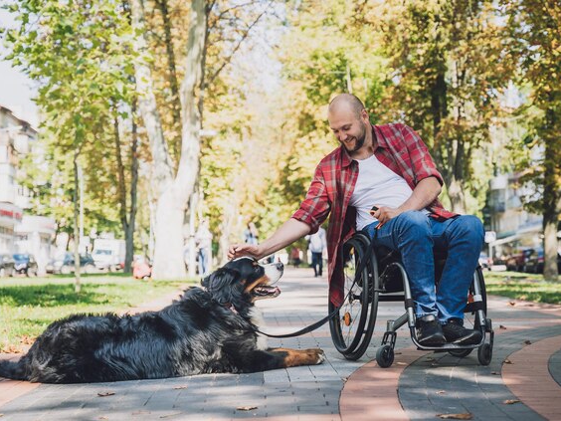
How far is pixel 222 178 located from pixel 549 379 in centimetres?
4126

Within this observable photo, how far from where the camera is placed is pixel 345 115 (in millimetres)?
6631

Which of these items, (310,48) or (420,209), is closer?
(420,209)

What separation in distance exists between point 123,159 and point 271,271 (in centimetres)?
4312

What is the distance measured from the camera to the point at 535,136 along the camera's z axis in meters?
34.2

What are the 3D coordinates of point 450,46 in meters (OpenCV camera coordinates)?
(4.88, -4.72, 25.20)

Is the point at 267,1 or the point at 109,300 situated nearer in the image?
the point at 109,300

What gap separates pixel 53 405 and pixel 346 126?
2.92 m

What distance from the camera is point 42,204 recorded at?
253 feet

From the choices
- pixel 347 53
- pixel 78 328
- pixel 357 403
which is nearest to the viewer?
pixel 357 403

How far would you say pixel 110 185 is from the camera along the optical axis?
147 feet

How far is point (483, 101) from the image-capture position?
25.7 metres

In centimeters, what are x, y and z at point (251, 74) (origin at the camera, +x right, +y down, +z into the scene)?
(-104, -485, 3127)

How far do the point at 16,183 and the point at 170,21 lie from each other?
52450mm

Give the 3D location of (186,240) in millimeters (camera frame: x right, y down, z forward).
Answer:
(-4565, 1450, 42722)

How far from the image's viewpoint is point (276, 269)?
6.74 metres

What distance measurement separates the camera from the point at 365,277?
647 centimetres

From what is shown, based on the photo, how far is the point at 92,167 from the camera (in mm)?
41750

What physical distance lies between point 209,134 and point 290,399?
90.3ft

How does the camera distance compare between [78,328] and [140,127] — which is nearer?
[78,328]

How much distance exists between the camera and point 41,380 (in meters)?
6.32

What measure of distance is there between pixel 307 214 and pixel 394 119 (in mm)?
21160

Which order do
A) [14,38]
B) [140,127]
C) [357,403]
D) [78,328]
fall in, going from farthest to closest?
[140,127]
[14,38]
[78,328]
[357,403]
